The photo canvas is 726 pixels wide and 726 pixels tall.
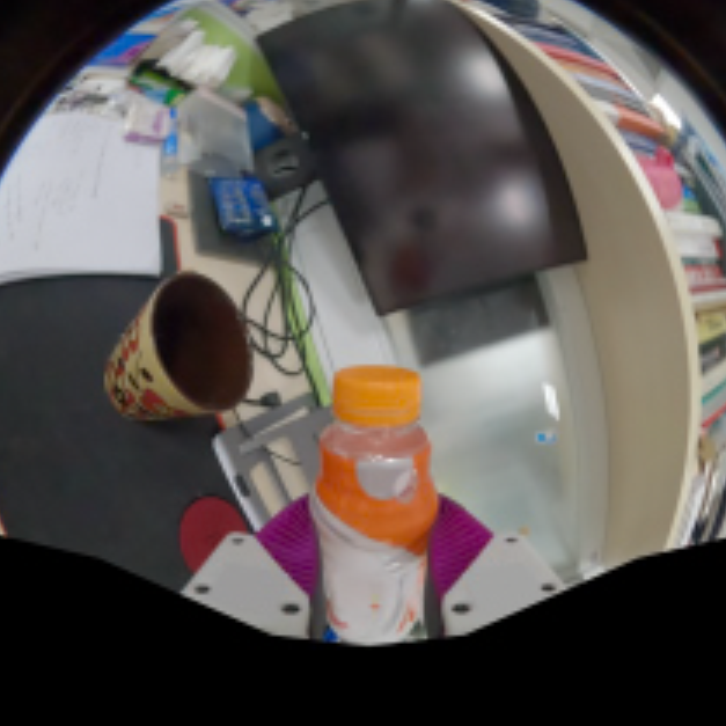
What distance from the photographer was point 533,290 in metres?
0.406

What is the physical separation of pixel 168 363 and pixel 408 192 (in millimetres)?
325

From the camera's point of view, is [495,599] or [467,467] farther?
[467,467]

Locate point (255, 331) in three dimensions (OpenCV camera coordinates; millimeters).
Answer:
(-144, -42, 388)

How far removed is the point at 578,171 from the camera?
9.40 inches

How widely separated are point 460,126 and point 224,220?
320 millimetres

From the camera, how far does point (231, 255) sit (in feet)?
1.180

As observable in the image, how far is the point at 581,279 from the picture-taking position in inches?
14.17

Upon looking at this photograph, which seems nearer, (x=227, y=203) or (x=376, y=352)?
(x=227, y=203)

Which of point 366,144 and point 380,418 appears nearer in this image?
point 380,418

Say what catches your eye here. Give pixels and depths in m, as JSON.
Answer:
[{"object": "upright bottle", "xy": [373, 540], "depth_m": 0.096}, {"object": "brown patterned cup", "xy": [178, 349], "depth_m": 0.211}, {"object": "desk", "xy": [501, 418], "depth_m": 0.447}]

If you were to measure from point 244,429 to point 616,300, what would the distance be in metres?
0.472

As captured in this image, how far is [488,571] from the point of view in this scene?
0.227 ft

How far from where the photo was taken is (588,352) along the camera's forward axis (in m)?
0.383

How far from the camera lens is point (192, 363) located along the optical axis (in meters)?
0.211

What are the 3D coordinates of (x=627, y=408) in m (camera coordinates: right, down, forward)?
(0.375, 0.062, 0.301)

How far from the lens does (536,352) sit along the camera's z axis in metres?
0.418

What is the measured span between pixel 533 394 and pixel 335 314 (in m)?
0.342
